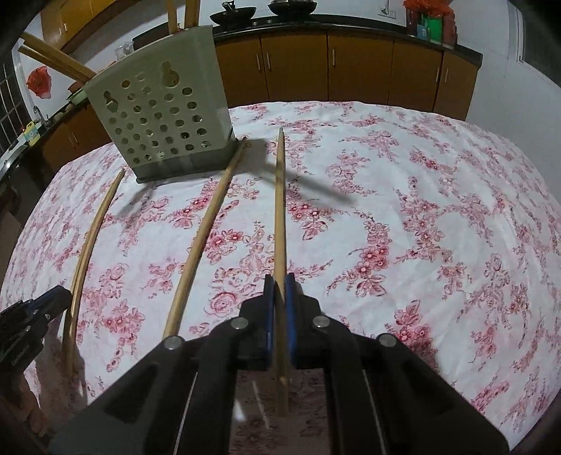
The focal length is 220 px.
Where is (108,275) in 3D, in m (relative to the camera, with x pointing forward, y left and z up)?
(0.144, 0.153, -0.042)

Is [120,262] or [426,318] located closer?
[426,318]

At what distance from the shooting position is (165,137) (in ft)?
0.571

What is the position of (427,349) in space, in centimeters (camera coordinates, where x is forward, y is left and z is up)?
(9.2, -9.0, -7.3)

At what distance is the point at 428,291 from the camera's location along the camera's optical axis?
0.372ft

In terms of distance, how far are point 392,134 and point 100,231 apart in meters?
0.368

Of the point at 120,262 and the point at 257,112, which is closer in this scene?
the point at 120,262

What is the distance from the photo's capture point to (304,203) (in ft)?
0.557

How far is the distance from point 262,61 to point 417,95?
1.035m

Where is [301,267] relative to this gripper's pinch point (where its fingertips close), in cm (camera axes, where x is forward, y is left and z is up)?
(0.8, -1.3, 1.1)

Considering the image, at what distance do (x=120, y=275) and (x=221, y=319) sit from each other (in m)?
0.103

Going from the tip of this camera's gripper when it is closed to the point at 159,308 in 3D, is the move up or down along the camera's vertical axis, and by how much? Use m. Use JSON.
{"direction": "down", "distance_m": 0.020}

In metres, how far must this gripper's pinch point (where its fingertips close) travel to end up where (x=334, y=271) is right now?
0.035

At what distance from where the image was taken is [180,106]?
0.491ft

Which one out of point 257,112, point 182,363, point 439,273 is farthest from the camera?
point 257,112

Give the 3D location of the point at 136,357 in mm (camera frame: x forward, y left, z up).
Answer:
(104, 99, -89)

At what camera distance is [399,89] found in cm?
102.2

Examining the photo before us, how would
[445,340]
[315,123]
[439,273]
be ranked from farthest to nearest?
1. [315,123]
2. [439,273]
3. [445,340]

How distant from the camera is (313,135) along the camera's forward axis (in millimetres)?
232

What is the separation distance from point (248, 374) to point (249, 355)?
0.170 ft

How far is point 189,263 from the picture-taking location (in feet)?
0.470

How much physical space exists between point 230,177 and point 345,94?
4.294 ft

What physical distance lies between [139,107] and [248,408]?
0.796 ft

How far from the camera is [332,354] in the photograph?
2.42 inches

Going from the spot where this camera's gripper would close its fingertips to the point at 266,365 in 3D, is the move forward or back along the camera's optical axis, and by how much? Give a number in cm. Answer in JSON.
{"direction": "back", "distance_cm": 6.5}

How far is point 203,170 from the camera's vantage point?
8.21 inches
